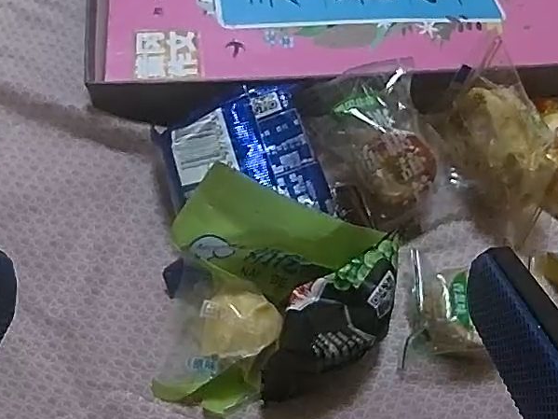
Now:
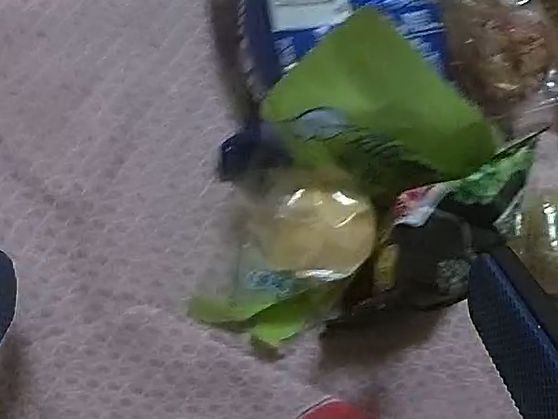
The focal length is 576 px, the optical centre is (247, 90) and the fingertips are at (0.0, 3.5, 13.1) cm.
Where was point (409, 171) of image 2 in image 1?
[309, 273]
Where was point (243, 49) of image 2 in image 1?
[172, 203]
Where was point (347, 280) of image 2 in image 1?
[256, 357]
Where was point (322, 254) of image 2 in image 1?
[235, 339]
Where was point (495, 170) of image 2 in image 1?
[361, 261]
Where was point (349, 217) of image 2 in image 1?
[252, 311]
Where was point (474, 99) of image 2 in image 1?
[366, 209]
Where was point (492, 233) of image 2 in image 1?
[369, 310]
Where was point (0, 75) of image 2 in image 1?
[8, 239]
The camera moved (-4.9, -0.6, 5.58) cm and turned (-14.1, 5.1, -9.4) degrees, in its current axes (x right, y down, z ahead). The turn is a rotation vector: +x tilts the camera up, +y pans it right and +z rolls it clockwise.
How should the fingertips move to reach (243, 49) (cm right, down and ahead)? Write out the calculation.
In image 1: (172, 203)
Lens distortion: small
With the camera's turn undone = (172, 203) rotated by (14.1, -5.1, 9.4) degrees = (115, 43)
Shift in x = 115 - 243 = -128 px
Pixels from centre = 115 - 247 = -132 px
Depth = (focal length * move right - pixels from centre * move ahead) / shift = (576 * (-4.9) - (-132) * 5.58) / (-128) = (-2822.4 - (-736.56)) / (-128) = -2085.84 / (-128) = 16.3 cm
Right of the camera = (x - centre x) * depth / focal length = (243 - 247) * 16.3 / 576 = -0.1 cm
Down from the camera = (y - centre y) * depth / focal length = (49 - 90) * 16.3 / 576 = -1.2 cm
Offset = (right, down, depth) - fingertips = (-0.1, -1.2, 16.3) - (0.0, 3.5, 13.1) = (-0.1, -4.7, 3.2) cm
Between the fingers? no
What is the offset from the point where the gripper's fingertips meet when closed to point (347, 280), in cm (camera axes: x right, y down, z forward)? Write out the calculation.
In image 1: (256, 357)
Lens distortion: large, but it mostly cancels out here
With the camera's turn undone = (256, 357) rotated by (14.1, -5.1, 9.4) degrees = (176, 195)
Shift in x = 176 - 347 = -171 px
Pixels from centre = 176 - 247 = -71 px
Depth = (focal length * move right - pixels from centre * move ahead) / shift = (576 * (-4.9) - (-71) * 5.58) / (-171) = (-2822.4 - (-396.18)) / (-171) = -2426.22 / (-171) = 14.2 cm
Right of the camera: about 2.6 cm
Down from the camera: about 4.9 cm
Offset = (right, down, depth) - fingertips = (2.6, 4.9, 14.2) - (0.0, 3.5, 13.1) = (2.6, 1.4, 1.1) cm
Between the fingers? maybe
